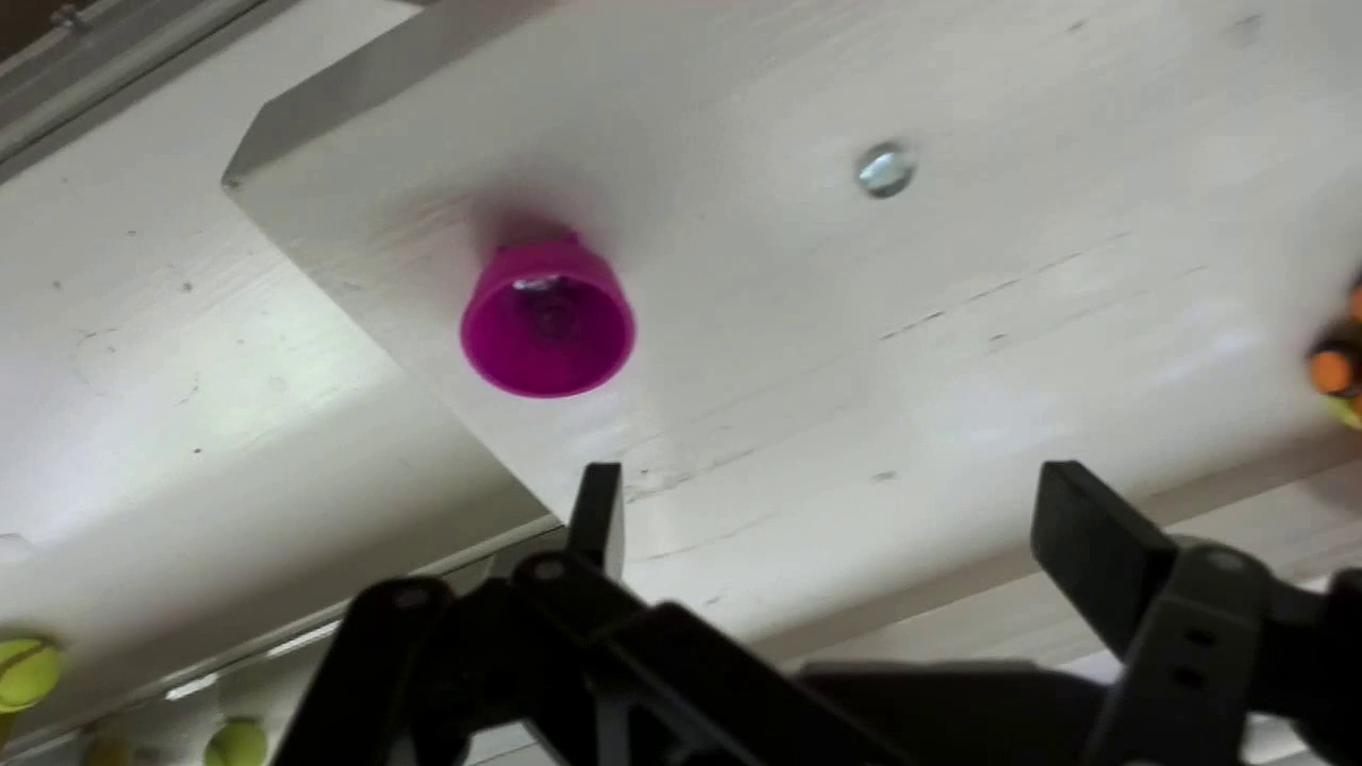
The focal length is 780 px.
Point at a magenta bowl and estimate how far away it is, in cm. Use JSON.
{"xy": [548, 318], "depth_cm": 27.6}
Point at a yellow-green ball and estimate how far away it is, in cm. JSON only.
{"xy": [27, 671], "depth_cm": 70.7}
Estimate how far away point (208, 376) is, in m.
0.550
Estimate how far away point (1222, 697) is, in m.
0.082
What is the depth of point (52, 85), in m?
0.460
